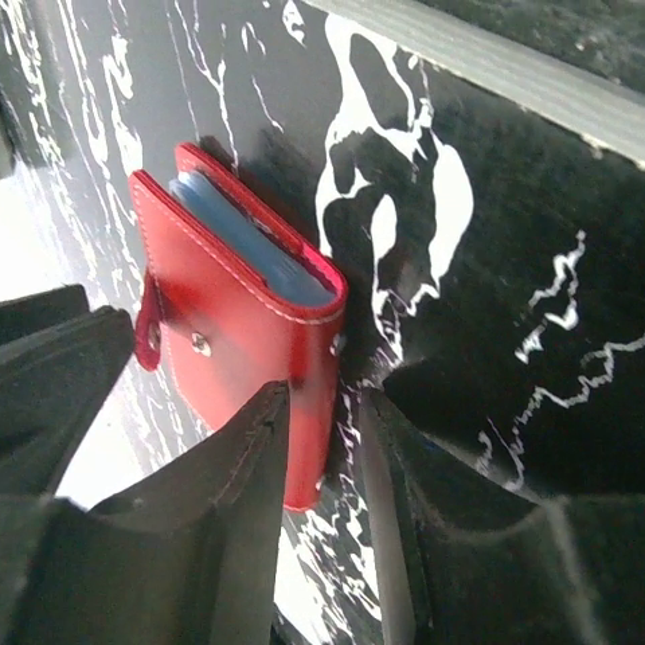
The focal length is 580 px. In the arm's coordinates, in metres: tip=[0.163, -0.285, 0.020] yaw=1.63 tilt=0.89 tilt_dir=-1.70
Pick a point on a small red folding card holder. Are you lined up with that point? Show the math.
Small red folding card holder: at (237, 336)
Going straight down, the gripper lands at: (323, 396)
Offset right in the picture ≈ -0.028 m
Offset up in the picture ≈ 0.007 m
Picture right, in the arm's axes = (cos(yaw), sin(yaw)) = (cos(1.63), sin(1.63)) = (-0.059, 0.998)
Picture up, in the arm's axes = (-sin(yaw), cos(yaw)) = (-0.998, -0.059)
Move = offset right · picture right + offset up · picture up = -0.028 · (-0.059, 0.998) + 0.007 · (-0.998, -0.059) = (-0.005, -0.028) m
Target = tip + move = (0.163, -0.285) + (-0.005, -0.028) = (0.158, -0.313) m
Distance to move = √((-0.005)² + (-0.028)²) = 0.028 m
Lined up (within 0.02 m)? 0.028 ≥ 0.02, so no
